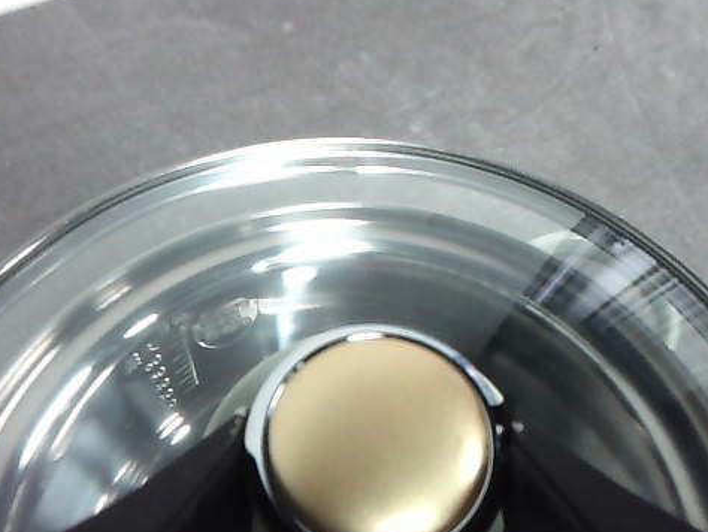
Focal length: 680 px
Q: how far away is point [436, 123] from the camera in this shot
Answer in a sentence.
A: The depth of point [436, 123] is 510mm.
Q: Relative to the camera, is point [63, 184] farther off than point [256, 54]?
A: no
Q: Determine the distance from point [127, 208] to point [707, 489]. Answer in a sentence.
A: The vector from point [127, 208] to point [707, 489] has a length of 166mm.
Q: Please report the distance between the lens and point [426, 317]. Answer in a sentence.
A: The z-distance from the camera to point [426, 317] is 194mm.
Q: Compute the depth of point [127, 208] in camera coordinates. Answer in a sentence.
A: The distance between the lens and point [127, 208] is 189mm.
